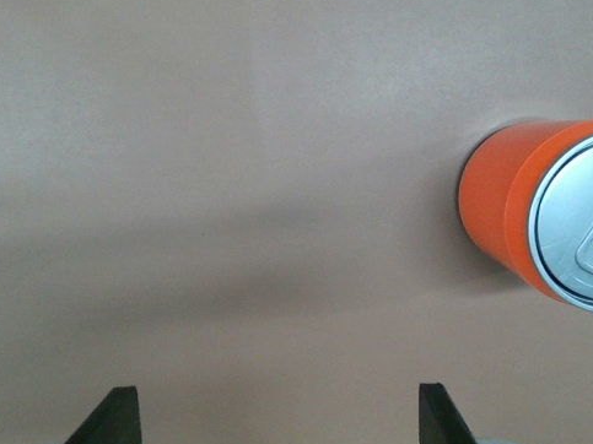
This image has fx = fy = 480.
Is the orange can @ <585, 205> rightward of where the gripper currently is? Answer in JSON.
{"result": true}
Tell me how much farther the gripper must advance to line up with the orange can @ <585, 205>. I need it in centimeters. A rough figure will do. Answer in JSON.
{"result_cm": 25}
